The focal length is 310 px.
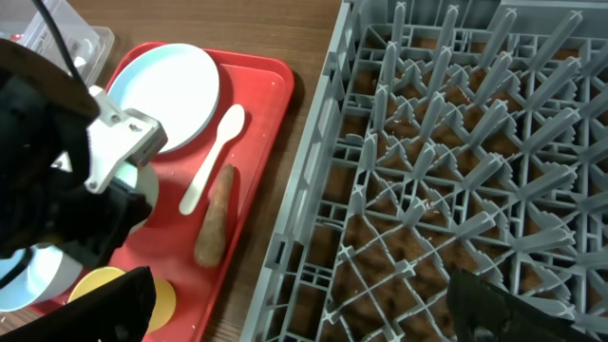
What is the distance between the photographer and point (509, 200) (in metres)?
0.311

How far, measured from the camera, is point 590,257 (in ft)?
0.896

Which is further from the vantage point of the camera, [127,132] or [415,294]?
[415,294]

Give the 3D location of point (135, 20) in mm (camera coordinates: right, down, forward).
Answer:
(-295, -267, 543)

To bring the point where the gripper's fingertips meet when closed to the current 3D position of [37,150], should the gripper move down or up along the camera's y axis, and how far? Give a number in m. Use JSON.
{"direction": "up", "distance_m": 0.046}

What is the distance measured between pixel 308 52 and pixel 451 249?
0.315 m

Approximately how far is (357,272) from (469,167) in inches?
6.62

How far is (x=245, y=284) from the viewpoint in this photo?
1.139 feet

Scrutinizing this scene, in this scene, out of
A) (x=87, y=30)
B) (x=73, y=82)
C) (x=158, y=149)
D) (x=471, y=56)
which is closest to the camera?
(x=73, y=82)

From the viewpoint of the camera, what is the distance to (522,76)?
352mm

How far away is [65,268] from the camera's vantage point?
36.1cm

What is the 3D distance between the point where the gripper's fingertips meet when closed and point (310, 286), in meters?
0.247

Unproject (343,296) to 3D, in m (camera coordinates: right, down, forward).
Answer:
(0.044, 0.130, 0.317)

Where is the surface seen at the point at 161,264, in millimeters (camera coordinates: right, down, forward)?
(-169, 115, 374)

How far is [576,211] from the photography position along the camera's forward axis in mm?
295

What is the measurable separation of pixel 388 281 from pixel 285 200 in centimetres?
14.3

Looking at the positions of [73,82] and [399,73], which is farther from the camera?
[399,73]

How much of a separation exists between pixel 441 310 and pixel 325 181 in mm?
174

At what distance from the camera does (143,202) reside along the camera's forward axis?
266mm

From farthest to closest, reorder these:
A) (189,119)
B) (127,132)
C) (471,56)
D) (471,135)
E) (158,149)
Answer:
(189,119) > (471,56) > (471,135) > (158,149) > (127,132)

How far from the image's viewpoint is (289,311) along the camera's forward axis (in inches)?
12.46

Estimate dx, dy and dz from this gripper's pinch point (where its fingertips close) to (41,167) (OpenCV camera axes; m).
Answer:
(-0.151, -0.036, 0.082)

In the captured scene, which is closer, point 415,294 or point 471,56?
point 415,294

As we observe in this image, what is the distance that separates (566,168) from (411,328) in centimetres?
19.3

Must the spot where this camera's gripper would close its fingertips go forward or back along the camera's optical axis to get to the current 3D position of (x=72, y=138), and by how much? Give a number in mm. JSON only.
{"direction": "forward", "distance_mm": 86}

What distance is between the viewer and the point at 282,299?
31.4 cm

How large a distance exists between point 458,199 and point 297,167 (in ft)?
0.588
